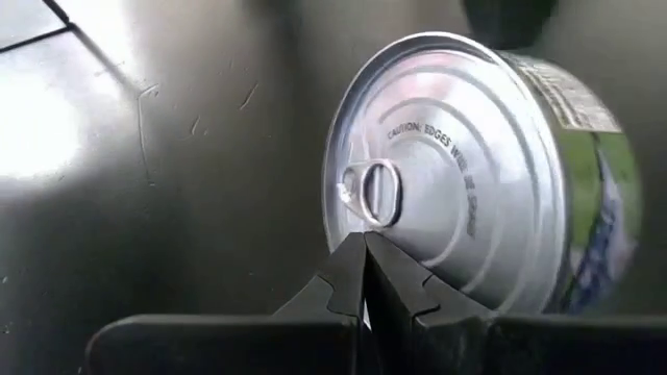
I'd like to know the vertical offset, gripper frame, from my fingers' line to the tin at (470, 178). Report lengths in inches. up by 1.1in
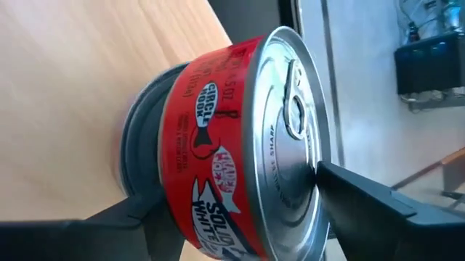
I'd like to know the vertical offset, gripper frame, from my fingers' line to the red-labelled tin at (232, 144). Report lengths in inches. up by 1.1in
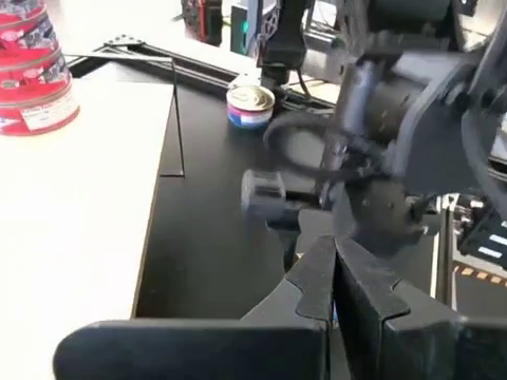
I'd like to know the vertical offset, gripper frame, from my fingers' line to the red-label tin at (17, 59). Report lengths in inches. up by 2.5in
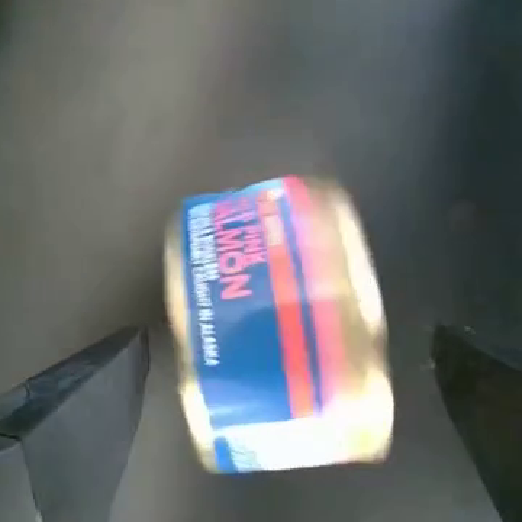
I'd like to know the vertical offset, gripper frame, from my fingers' line to the tipped tin at (280, 326). Report lengths in inches. up by 0.4in
